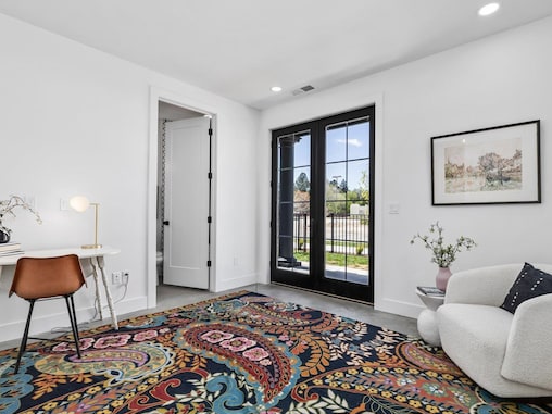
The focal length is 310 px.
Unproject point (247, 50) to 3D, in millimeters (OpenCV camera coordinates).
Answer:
(-281, -1582, 3234)

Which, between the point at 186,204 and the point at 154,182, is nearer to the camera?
the point at 154,182

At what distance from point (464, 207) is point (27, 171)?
3.99 meters

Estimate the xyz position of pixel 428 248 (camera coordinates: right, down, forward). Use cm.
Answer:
(153, 41, 302)

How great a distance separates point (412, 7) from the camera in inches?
97.0

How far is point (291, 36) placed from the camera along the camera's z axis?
2.94m

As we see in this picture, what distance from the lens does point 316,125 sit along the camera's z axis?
428cm

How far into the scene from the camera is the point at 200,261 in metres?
4.45

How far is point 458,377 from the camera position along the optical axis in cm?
194

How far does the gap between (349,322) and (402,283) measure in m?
0.76

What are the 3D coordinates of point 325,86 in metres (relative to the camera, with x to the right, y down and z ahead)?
(0.64, -1.53, 3.99)

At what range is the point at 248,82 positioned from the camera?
156 inches

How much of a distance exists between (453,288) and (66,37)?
161 inches

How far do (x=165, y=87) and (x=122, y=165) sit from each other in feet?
3.59

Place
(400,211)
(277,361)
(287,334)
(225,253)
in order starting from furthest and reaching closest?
(225,253) > (400,211) > (287,334) > (277,361)

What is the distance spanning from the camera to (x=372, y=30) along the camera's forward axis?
9.19 feet

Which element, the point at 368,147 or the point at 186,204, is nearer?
the point at 368,147

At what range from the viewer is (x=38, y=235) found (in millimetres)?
2936

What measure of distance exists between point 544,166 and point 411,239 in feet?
4.23

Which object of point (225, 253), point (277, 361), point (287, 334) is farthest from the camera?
point (225, 253)

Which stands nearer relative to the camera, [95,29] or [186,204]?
[95,29]

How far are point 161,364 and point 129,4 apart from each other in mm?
2773

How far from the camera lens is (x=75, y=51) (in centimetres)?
319
